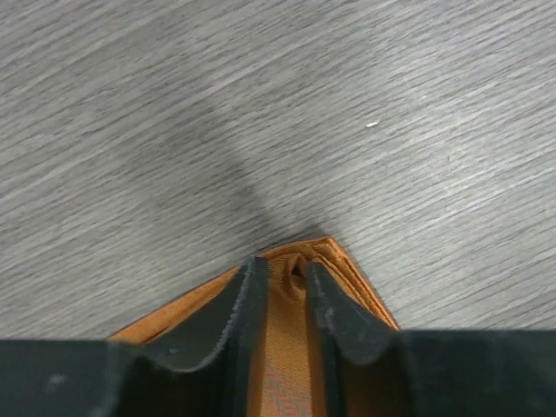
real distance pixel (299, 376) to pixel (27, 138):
129mm
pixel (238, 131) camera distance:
144mm
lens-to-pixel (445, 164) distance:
148mm
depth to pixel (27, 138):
144mm
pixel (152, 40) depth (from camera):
136mm
